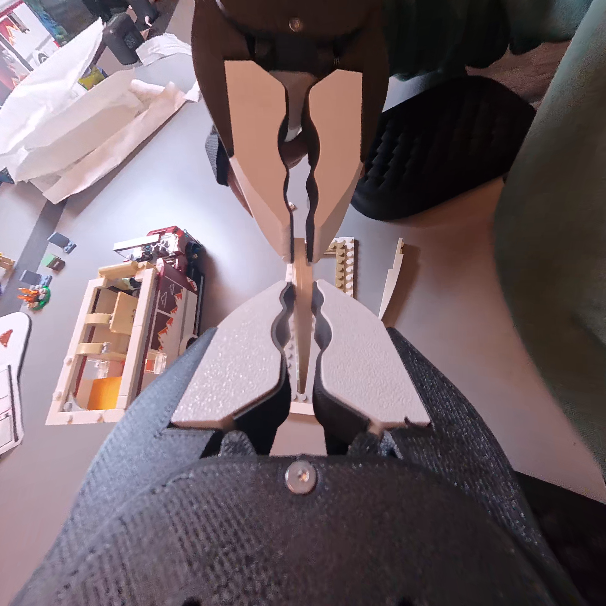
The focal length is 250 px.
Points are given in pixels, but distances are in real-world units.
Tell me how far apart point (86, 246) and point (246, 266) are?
24.5 cm

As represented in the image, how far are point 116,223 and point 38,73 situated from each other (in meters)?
0.20

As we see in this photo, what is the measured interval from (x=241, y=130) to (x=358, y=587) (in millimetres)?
150

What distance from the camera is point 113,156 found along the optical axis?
38.2cm

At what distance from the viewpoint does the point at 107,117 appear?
15.24 inches

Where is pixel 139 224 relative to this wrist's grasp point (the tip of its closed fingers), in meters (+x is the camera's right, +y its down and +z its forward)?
(-0.213, -0.093, 0.187)

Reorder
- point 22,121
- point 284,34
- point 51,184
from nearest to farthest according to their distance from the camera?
point 284,34 < point 22,121 < point 51,184

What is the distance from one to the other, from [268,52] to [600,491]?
297mm

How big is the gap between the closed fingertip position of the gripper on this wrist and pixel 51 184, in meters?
0.52

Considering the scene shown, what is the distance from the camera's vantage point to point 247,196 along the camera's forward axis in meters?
0.12

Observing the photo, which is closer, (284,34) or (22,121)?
(284,34)

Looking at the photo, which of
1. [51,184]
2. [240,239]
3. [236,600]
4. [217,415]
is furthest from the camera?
[51,184]

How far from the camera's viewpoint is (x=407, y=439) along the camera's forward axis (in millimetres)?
60

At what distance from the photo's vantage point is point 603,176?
137mm

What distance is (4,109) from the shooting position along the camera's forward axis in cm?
30.8

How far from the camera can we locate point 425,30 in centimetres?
19.9

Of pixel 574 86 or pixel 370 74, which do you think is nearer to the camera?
pixel 370 74

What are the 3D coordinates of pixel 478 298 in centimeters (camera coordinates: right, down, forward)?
(14.0, -0.4, 20.3)

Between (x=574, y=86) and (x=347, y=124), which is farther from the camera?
(x=574, y=86)

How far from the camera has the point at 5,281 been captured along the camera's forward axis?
0.35m

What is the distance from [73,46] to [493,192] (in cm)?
52.5

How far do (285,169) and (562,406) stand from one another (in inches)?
8.90

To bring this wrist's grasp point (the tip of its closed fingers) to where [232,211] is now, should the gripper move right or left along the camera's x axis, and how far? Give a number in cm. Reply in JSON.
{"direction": "left", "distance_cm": 8.4}

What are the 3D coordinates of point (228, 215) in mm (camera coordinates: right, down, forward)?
(-89, -103, 300)

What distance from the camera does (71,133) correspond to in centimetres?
36.8

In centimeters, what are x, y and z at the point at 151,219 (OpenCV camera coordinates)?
(-19.7, -10.8, 32.9)

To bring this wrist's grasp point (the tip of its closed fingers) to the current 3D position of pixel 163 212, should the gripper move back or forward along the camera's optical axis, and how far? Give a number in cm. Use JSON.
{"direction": "forward", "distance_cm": 18.5}
